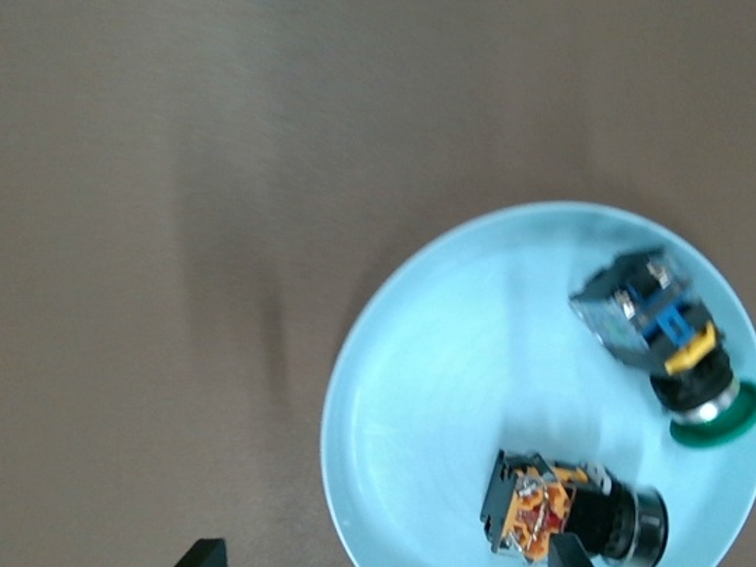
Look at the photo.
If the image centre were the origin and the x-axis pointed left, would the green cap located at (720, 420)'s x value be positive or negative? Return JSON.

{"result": "negative"}

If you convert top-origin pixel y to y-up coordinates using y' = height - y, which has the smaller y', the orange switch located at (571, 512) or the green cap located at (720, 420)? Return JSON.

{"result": "the orange switch"}

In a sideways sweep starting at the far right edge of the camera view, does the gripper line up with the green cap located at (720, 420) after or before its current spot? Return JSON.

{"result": "before"}

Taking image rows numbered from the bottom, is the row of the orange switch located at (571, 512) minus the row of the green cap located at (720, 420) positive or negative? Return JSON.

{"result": "negative"}

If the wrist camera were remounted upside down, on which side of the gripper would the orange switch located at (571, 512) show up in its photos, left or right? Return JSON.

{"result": "left"}

